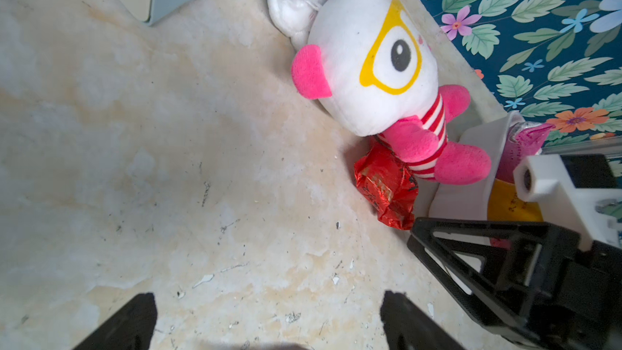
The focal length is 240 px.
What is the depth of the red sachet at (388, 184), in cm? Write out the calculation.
Actual span ≈ 5.0 cm
Edges: (367, 199), (410, 170)
Span in the image = √((410 − 367)² + (199 − 170)²) = 52 px
Depth = focal length × actual span ÷ span in the image = 240 × 5.0 ÷ 52 = 23.1 cm
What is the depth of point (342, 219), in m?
0.237
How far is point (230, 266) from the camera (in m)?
0.175
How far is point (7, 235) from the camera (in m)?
0.121
